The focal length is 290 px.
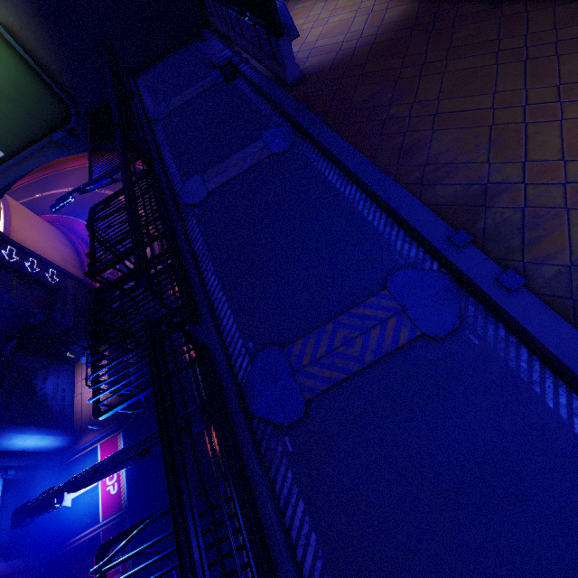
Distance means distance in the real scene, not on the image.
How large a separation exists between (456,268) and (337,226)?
1.93 meters

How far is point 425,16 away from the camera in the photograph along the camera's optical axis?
7070mm

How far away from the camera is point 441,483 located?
287 cm

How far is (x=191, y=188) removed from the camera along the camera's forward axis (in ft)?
22.2

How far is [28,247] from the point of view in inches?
867

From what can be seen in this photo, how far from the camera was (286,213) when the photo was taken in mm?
5406

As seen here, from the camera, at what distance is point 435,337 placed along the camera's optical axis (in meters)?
3.51

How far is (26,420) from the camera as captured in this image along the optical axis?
58.1 feet

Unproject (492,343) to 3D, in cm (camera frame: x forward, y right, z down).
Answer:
(332, 234, 63)

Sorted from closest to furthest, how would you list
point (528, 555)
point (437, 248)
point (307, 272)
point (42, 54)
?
point (528, 555), point (437, 248), point (307, 272), point (42, 54)

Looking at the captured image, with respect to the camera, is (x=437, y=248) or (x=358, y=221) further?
(x=358, y=221)

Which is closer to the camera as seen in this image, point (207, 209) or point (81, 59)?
point (207, 209)

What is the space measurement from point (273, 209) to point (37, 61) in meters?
12.9

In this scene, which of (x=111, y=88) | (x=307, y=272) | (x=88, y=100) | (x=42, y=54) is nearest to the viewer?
(x=307, y=272)

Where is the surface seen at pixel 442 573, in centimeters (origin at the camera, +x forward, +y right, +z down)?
(257, 136, 253)

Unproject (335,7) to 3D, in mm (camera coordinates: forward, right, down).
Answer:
(9031, 1453, -8791)

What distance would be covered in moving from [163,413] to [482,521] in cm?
308

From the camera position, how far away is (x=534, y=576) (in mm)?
2398

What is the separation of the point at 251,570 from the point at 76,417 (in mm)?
24139

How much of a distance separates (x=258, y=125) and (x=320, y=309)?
17.9 feet

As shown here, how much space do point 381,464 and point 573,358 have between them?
2.22m

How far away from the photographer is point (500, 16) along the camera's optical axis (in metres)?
6.12

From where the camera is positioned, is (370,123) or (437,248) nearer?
(437,248)
